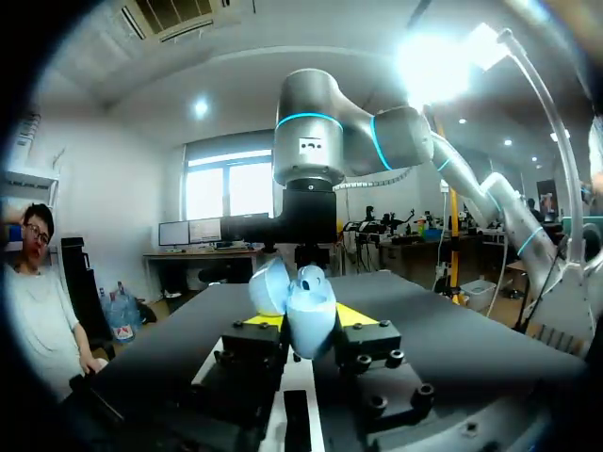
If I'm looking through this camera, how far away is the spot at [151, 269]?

2.11 m.

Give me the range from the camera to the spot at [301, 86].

0.23 m.

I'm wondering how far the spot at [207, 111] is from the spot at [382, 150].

2.63 m.

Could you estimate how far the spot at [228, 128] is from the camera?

2.50 m.

